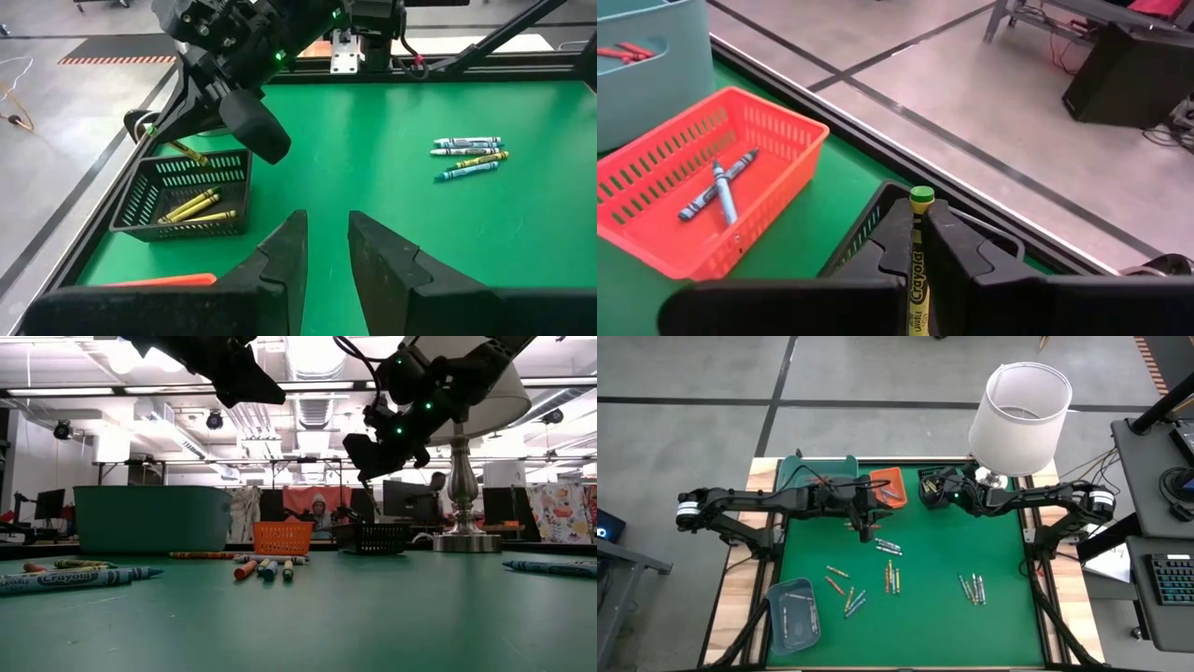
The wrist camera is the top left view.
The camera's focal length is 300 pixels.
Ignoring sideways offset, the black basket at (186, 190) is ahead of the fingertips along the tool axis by 0.292 m.
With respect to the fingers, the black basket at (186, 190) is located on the left.
